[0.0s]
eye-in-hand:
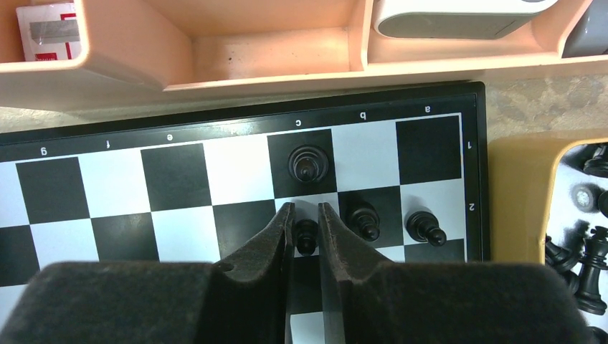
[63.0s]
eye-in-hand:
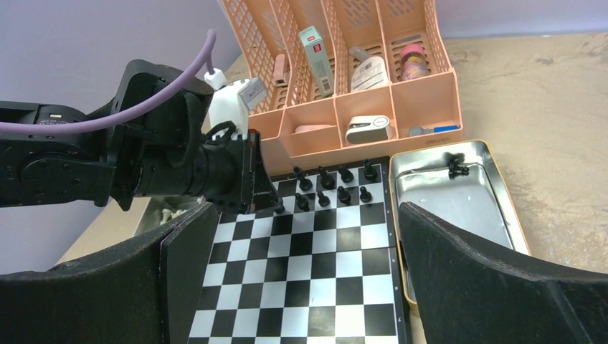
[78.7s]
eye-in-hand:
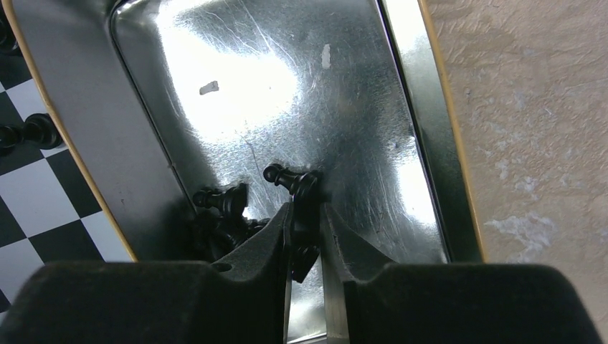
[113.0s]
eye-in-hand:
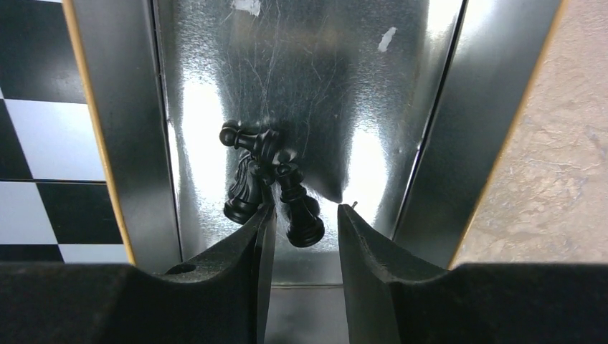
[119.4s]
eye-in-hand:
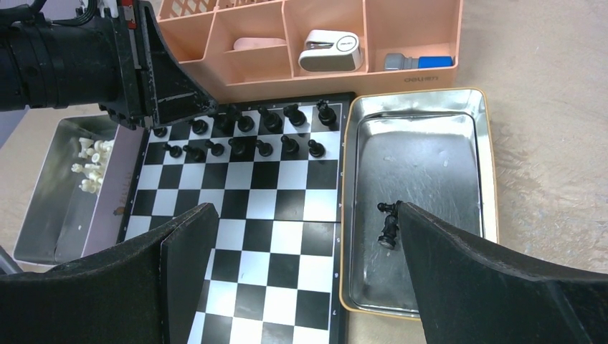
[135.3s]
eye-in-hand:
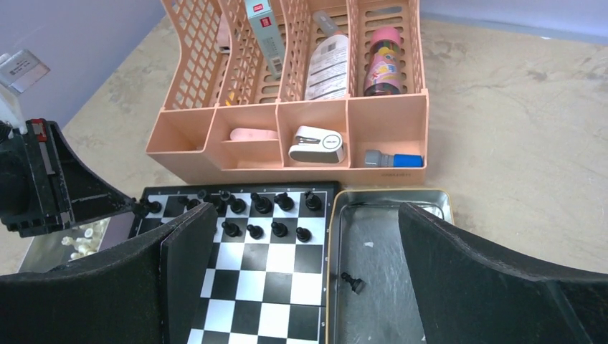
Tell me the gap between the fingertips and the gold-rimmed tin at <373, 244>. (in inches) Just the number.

8.5

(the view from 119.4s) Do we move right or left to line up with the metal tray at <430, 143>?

right

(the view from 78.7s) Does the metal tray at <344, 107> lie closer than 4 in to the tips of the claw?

Yes.

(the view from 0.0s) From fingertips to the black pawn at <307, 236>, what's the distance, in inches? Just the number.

0.5

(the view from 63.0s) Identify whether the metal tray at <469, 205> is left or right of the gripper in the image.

right

